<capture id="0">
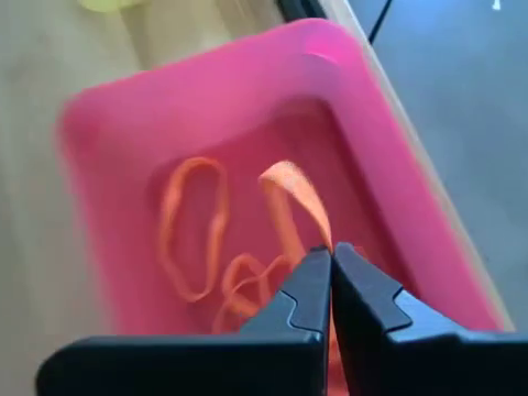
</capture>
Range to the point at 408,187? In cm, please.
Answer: Roughly 15.0 cm.
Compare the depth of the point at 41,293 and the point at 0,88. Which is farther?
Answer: The point at 0,88, it's more distant.
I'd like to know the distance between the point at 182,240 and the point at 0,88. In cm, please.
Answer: I get 14.4 cm.
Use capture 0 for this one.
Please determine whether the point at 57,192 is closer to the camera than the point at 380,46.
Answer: yes
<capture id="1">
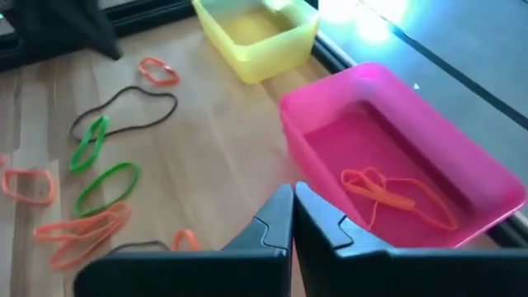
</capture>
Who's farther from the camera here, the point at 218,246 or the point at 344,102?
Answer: The point at 344,102, I'd say.
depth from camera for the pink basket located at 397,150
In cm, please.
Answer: 29.7 cm, roughly.
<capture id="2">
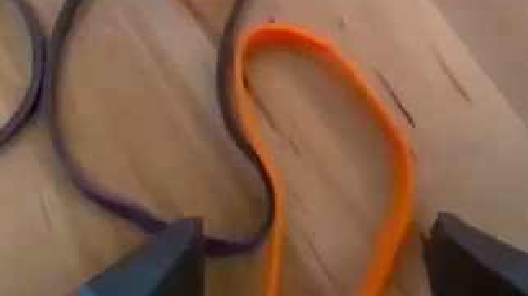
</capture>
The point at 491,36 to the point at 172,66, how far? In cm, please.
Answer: 7.1 cm
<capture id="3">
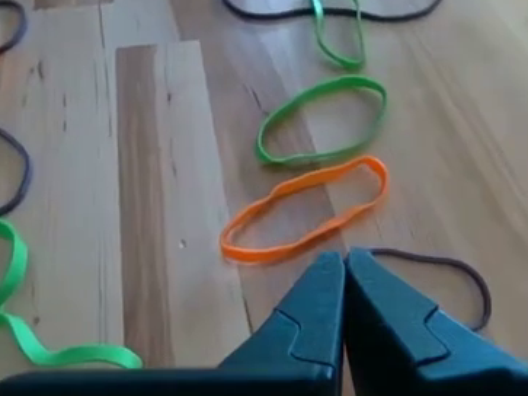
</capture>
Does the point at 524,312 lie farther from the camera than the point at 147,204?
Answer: no
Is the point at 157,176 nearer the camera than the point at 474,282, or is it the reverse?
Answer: The point at 474,282 sits closer.
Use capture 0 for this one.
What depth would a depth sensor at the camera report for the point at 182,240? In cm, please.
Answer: Depth: 19.8 cm.
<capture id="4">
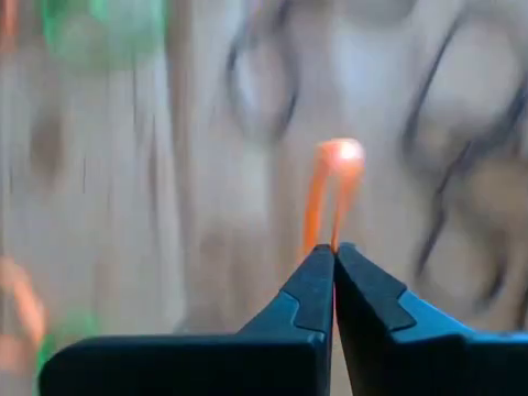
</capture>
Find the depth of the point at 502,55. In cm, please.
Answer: Somewhere near 16.4 cm.
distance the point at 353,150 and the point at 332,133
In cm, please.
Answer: The distance is about 1.3 cm.
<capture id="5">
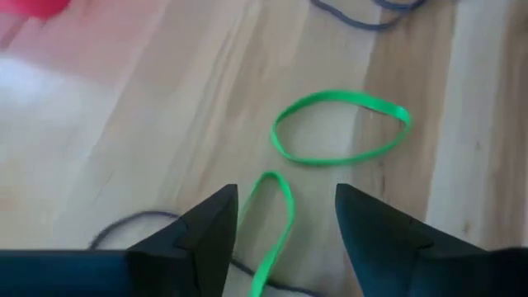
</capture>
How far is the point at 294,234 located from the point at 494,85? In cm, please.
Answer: About 13.8 cm, straight-line.
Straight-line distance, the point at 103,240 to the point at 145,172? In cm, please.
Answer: Just about 3.9 cm.
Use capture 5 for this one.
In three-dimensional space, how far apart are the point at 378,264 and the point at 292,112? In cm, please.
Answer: About 9.2 cm apart.
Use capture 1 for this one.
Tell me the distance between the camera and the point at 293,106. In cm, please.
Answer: That's 27.4 cm.
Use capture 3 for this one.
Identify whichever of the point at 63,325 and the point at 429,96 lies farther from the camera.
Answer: The point at 429,96, by depth.
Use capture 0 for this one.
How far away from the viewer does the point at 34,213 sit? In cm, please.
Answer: Somewhere near 20.6 cm.
